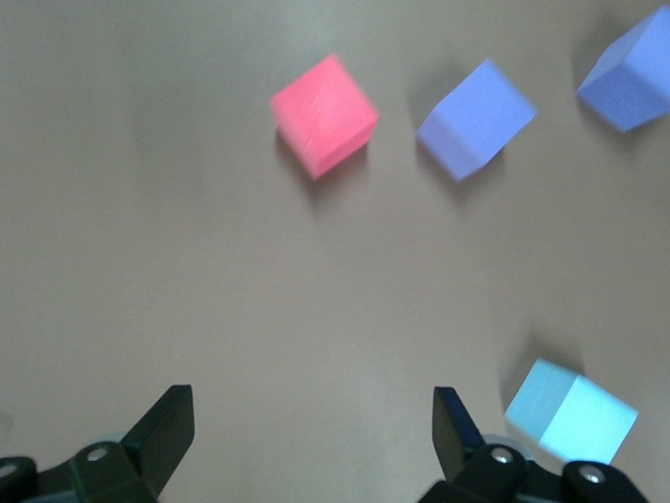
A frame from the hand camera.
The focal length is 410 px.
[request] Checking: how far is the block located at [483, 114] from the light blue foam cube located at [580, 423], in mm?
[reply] ~256 millimetres
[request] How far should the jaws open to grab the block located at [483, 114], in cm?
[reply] ~5.8 centimetres
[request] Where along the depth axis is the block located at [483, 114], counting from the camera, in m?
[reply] ~0.317 metres
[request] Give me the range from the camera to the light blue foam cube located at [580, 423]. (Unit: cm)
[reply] ~31.9 centimetres
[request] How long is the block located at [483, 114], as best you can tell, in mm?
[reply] ~84 millimetres
